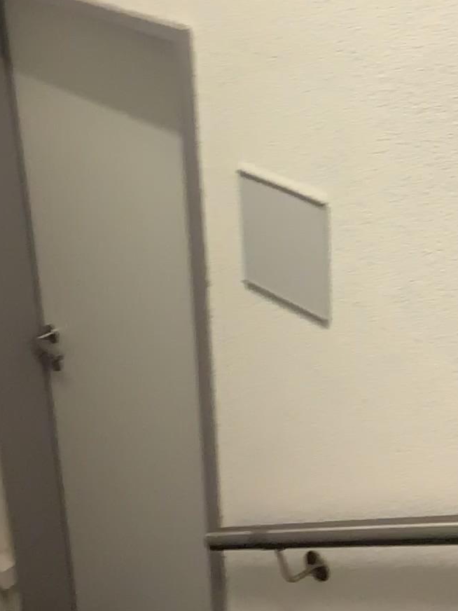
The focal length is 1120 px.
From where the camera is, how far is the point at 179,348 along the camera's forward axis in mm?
2408

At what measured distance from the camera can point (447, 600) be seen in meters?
1.80

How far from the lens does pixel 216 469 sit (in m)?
2.21

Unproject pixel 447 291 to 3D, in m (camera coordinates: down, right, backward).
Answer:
(-0.02, 0.30, -1.55)

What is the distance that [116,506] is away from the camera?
295cm

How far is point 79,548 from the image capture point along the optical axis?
326cm

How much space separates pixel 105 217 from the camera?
2491 millimetres

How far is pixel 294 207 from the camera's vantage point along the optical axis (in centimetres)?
173

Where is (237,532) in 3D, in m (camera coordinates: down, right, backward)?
(0.43, 0.02, -2.22)

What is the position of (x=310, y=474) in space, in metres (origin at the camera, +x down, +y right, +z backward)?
(0.29, 0.14, -1.96)

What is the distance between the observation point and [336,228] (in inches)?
66.1

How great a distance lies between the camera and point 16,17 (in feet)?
8.09
